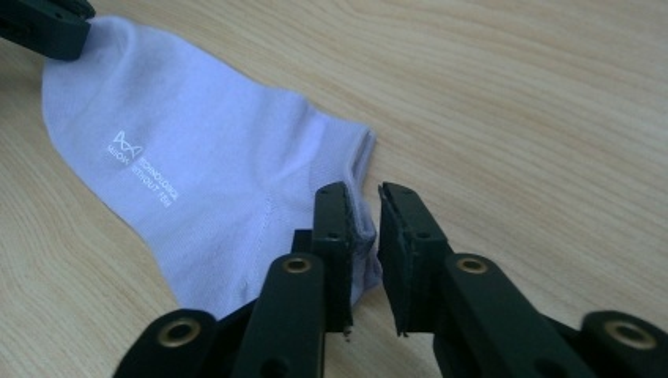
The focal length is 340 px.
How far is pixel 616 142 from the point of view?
0.14 metres

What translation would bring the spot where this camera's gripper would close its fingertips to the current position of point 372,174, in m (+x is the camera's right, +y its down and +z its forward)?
(0.007, -0.012, 0.027)

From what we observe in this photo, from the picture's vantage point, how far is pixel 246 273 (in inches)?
4.05

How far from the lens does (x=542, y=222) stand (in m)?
0.12

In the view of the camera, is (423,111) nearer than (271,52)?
Yes

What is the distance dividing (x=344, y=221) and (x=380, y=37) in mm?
127

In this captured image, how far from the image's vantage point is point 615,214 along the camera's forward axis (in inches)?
4.88

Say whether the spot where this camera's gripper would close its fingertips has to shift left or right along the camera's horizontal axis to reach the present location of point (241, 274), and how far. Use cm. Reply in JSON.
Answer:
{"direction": "left", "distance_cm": 3.6}

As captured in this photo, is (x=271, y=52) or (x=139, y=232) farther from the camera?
(x=271, y=52)

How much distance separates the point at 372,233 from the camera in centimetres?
10.3

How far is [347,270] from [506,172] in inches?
3.64

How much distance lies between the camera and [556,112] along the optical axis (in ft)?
0.47

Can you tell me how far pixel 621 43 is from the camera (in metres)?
0.16

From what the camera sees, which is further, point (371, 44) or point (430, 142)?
point (371, 44)

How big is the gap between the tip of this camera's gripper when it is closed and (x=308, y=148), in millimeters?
33

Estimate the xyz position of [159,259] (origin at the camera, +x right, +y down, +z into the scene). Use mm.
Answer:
(-62, 25, 121)

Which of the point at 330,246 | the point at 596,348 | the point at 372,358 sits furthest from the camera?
the point at 372,358

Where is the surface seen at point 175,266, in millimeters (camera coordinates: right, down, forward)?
(-51, 25, 110)

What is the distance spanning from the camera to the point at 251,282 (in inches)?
3.95

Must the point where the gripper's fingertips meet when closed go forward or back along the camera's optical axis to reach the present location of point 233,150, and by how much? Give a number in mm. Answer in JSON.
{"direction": "forward", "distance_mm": 24}

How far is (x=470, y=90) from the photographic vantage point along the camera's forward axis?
6.07 inches

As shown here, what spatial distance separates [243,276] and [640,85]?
0.18m

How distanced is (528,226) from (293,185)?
0.285ft

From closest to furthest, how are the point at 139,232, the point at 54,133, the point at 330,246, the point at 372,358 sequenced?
1. the point at 330,246
2. the point at 372,358
3. the point at 139,232
4. the point at 54,133

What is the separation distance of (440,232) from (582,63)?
5.43 inches

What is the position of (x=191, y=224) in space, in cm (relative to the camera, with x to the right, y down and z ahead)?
(-5.0, 1.3, 11.9)

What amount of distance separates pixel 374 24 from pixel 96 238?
0.16 m
